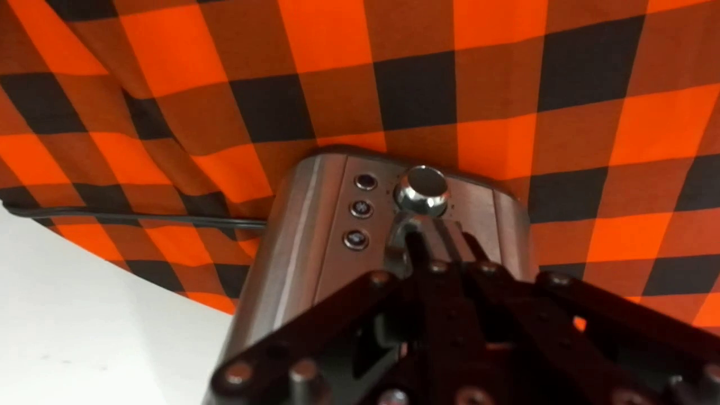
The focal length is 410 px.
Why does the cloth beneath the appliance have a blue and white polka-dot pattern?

The cloth is not blue and white with polka dots; it has an orange and black checked pattern.

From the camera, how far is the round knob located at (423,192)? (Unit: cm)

18.6 cm

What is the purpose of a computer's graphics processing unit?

A graphics processing unit performs many calculations in parallel, chiefly to render images and video for display.

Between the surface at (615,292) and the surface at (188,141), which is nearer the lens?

the surface at (188,141)

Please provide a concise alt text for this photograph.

A robotic gripper reaches over a silver appliance that rests on a checked cloth.

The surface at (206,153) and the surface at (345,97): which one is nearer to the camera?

the surface at (345,97)

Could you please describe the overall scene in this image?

A metallic appliance resembling a toaster, with a dial and several buttons, sits on an orange and black checked cloth. A dark gripper with visible screws extends over it from the bottom of the view. A dark cord lies across the cloth on the left, and a plain white surface is visible at the lower left.

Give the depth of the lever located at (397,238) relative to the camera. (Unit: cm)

17.8 cm

